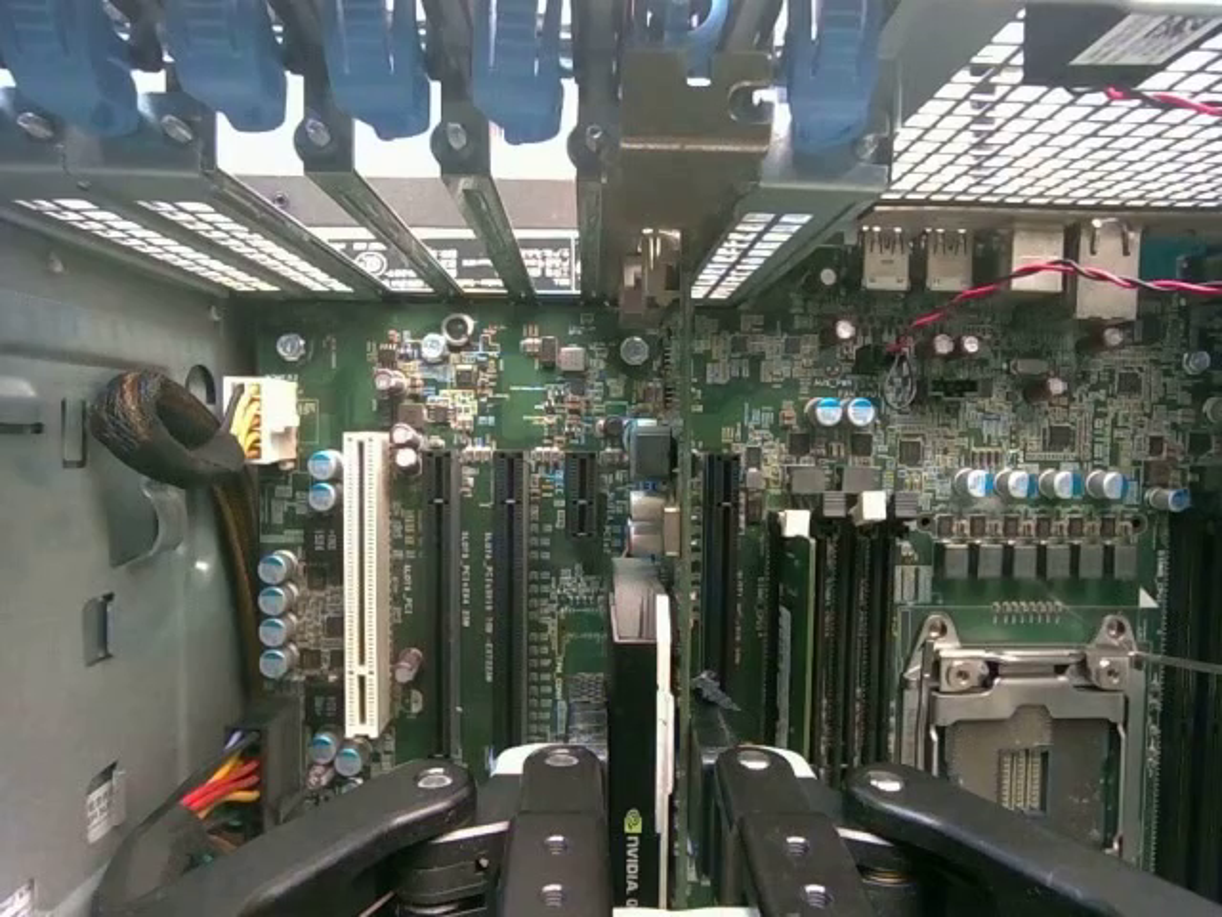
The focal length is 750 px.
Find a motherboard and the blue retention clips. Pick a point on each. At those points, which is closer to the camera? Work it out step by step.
Motherboard: at (556, 409), depth ≈ 22.2 cm
Blue retention clips: at (518, 58), depth ≈ 9.5 cm
Compare the depths: 9.5 < 22.2
Answer: blue retention clips
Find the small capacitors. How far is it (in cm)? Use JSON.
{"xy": [275, 629], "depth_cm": 21.4}
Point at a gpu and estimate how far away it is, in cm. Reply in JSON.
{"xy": [634, 726], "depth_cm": 12.4}
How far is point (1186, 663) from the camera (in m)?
0.208
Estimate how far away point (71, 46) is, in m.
0.095
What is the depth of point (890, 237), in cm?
20.5
